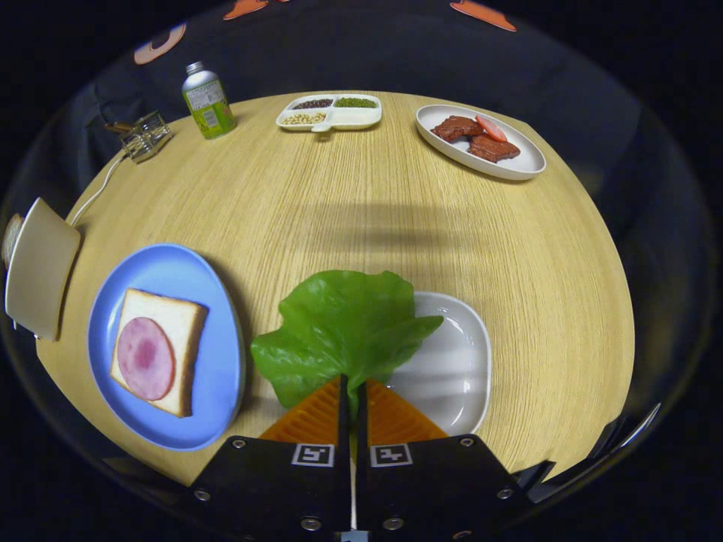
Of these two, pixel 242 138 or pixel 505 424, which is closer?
pixel 505 424

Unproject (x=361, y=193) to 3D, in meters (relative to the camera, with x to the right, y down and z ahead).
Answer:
(0.001, -0.089, 0.238)

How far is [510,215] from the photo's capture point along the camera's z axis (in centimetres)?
22.8

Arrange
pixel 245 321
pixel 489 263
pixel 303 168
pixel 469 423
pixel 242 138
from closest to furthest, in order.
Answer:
pixel 469 423 → pixel 245 321 → pixel 489 263 → pixel 303 168 → pixel 242 138

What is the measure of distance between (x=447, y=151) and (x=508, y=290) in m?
0.190

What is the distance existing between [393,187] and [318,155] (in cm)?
10.9

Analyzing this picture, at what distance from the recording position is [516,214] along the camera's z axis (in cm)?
22.9

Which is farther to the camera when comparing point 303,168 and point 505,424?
point 303,168

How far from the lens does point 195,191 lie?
24.9cm

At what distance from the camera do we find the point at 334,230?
8.59 inches

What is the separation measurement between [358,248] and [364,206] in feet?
0.176

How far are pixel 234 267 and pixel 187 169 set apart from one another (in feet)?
0.780

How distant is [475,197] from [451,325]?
6.36 inches

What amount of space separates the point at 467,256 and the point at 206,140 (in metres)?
0.456

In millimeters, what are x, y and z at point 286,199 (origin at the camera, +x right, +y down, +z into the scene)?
(-76, -85, 236)

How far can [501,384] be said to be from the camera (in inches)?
6.20

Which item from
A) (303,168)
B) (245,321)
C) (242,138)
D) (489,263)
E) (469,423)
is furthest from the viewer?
(242,138)

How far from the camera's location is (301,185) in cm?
24.4

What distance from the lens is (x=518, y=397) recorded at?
0.150 meters

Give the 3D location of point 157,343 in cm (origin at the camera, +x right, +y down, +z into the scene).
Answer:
(-17.2, 6.8, 14.6)

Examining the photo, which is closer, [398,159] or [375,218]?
[375,218]

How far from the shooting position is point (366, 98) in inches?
13.00

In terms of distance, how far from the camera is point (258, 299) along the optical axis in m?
0.189
